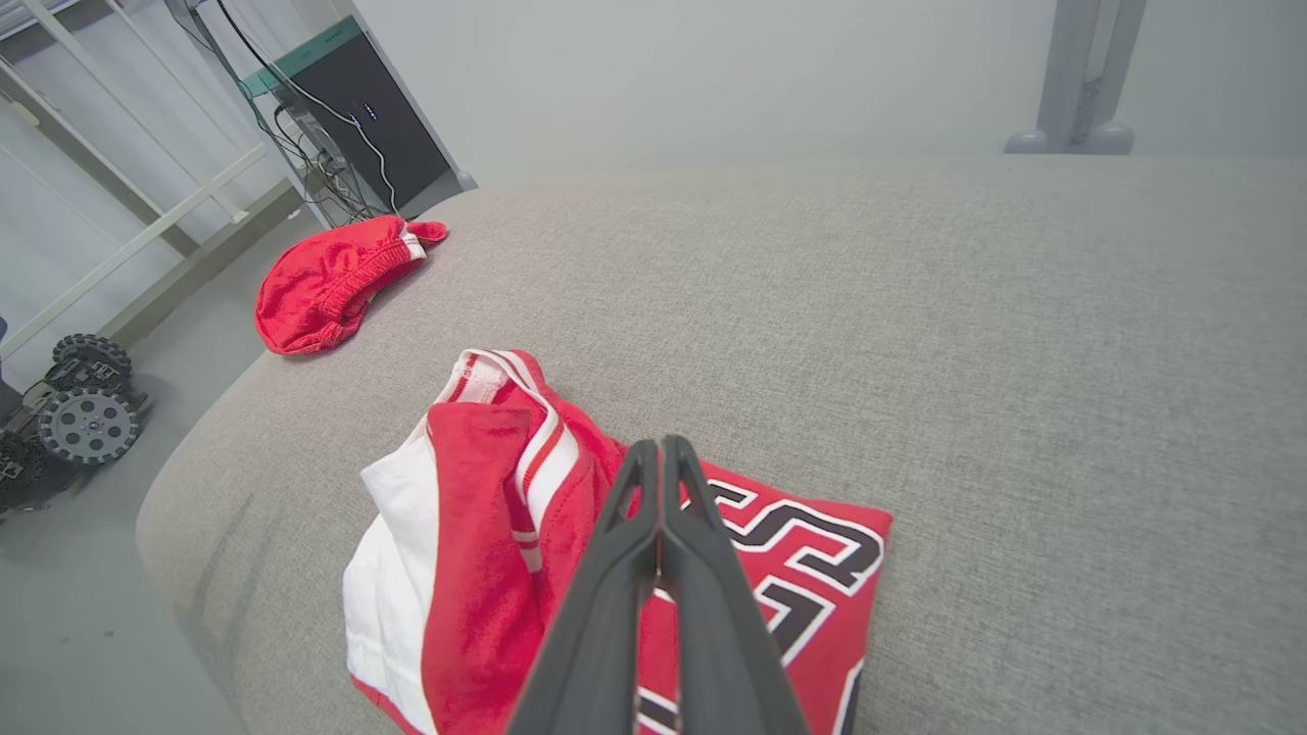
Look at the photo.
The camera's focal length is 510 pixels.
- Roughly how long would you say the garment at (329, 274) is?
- 159 millimeters
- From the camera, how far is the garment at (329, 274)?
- 440 millimeters
